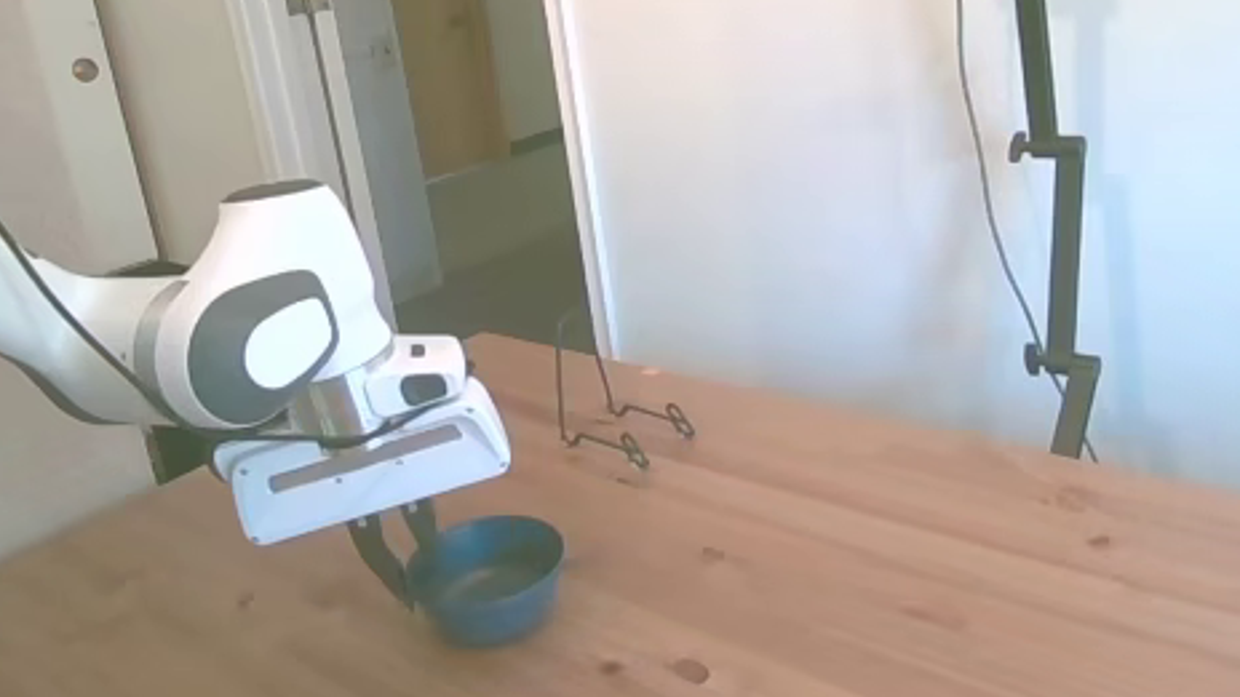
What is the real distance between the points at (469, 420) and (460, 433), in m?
0.01
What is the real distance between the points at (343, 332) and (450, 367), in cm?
8.0
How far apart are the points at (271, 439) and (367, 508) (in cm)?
8.6
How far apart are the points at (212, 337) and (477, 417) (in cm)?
21.1
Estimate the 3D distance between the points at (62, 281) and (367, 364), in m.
0.20
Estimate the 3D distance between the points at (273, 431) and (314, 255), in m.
0.15
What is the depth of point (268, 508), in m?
0.76
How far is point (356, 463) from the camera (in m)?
0.77
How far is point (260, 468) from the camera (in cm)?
75.1
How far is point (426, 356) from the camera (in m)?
0.76
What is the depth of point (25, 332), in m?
0.63
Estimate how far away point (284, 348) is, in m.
0.65
